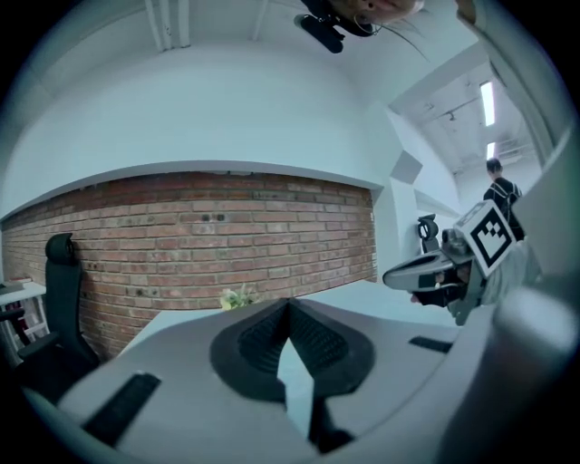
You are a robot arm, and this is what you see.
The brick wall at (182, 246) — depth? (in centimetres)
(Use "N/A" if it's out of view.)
Roughly 54.0 centimeters.
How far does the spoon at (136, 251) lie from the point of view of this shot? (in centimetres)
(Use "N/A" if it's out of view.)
N/A
